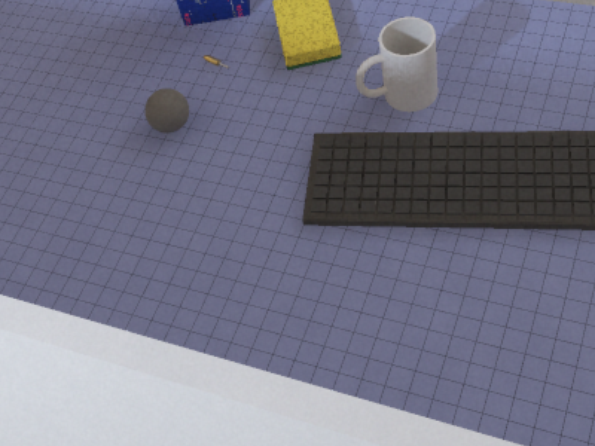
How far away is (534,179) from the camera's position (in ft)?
3.502

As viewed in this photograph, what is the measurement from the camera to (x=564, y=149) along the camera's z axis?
42.55 inches

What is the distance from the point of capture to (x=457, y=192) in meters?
1.068

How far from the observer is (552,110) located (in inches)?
44.73

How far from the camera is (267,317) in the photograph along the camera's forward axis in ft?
3.384

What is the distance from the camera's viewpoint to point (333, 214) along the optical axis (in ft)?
3.540

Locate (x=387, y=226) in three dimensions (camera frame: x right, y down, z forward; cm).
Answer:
(10.1, 0.4, 107.4)

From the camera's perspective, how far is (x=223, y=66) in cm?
125.4

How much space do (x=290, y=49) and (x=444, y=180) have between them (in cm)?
28.5

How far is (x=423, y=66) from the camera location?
110.8cm

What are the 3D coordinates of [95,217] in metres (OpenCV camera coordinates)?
(-0.247, -0.006, 1.145)

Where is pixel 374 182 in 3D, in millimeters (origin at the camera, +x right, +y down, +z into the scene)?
(88, -47, 1093)

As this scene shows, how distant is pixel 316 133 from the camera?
115.3cm
